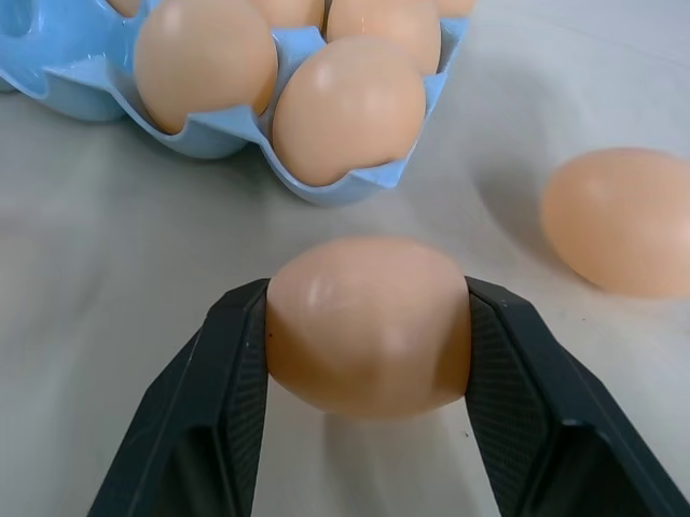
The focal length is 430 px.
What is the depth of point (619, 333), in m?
0.122
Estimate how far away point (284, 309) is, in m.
0.084
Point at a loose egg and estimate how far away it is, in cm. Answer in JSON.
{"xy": [367, 324], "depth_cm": 7.9}
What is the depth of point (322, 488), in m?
0.091
